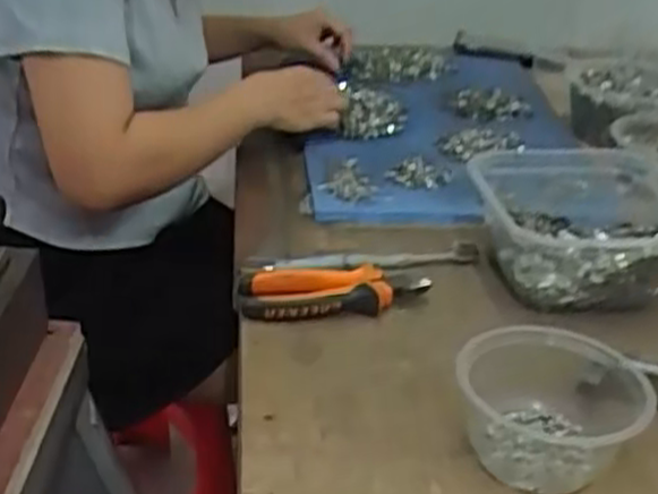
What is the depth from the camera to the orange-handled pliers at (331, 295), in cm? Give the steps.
Edge pixels: (235, 295), (431, 287)
True size across the line of sight ≈ 15.8 cm
Size in pixels = √((431 − 235)² + (295 − 287)²) = 196 px
Focal length ≈ 880 px
Distance = focal length × true size ÷ size in pixels = 880 × 15.8 ÷ 196 = 70.9 cm
